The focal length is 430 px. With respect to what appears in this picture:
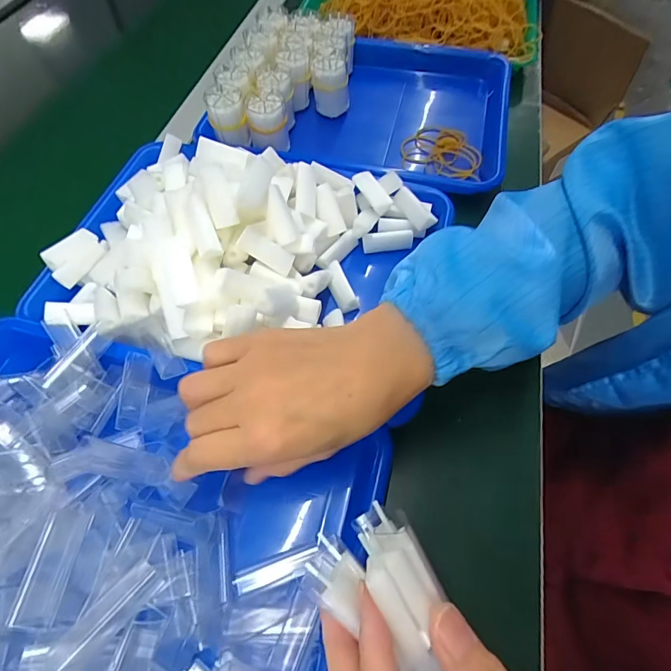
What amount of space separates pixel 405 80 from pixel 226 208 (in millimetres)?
374

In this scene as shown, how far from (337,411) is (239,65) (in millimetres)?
411

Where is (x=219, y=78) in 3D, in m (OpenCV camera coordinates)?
(-0.122, -0.268, 0.440)

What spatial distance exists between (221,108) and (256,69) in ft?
0.22

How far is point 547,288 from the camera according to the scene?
24.8cm

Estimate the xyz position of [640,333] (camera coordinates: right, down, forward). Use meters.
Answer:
(0.203, -0.002, 0.287)

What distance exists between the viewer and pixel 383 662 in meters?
0.17

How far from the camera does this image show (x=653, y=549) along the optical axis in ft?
0.76

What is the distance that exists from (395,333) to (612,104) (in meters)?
0.86

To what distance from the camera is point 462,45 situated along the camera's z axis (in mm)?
540

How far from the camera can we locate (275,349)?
0.819 feet

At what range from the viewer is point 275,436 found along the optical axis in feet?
0.72

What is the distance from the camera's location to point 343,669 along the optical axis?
0.649 ft

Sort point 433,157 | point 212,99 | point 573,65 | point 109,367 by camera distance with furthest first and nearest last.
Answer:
point 573,65 > point 433,157 > point 212,99 > point 109,367

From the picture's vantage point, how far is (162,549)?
25.7cm

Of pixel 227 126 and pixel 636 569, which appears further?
pixel 227 126

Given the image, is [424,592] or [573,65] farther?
[573,65]

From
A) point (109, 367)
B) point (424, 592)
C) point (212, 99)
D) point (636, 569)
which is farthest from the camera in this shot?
point (212, 99)

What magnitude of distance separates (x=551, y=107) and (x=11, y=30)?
2110mm

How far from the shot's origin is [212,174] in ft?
1.01

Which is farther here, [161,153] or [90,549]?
[161,153]

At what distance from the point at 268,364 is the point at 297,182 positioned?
0.685 ft

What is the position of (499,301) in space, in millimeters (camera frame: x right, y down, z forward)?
(91, -19, 239)
